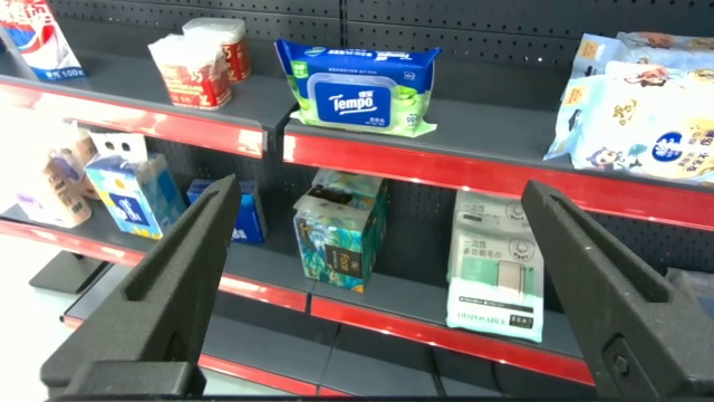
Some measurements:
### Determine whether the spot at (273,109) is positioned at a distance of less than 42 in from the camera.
Yes

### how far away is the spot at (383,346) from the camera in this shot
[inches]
~40.2 in

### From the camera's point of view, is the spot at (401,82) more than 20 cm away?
Yes

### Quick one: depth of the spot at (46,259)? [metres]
~1.284 m

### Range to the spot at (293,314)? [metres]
~1.074 m

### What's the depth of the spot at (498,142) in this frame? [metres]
~0.467 m

